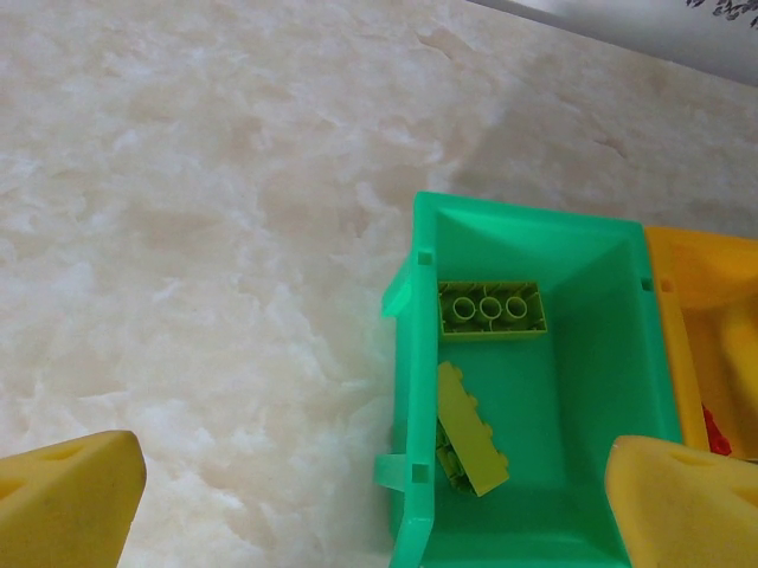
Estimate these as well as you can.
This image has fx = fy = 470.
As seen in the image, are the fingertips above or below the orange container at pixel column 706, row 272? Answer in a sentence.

In the image, the fingertips are below the orange container at pixel column 706, row 272.

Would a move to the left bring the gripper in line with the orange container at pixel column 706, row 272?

No

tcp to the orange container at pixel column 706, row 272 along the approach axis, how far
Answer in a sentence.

The remaining forward travel before the fingers are even with the orange container at pixel column 706, row 272 is 17.5 centimetres.

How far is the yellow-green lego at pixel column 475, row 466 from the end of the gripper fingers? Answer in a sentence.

The straight-line distance between the gripper tips and the yellow-green lego at pixel column 475, row 466 is 14.7 centimetres.

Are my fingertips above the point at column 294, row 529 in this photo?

Yes.

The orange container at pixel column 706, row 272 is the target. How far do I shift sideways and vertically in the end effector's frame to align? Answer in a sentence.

Aligning the claw with the orange container at pixel column 706, row 272 in the gripper's frame takes 19.1 centimetres to the right and 3.7 centimetres down.

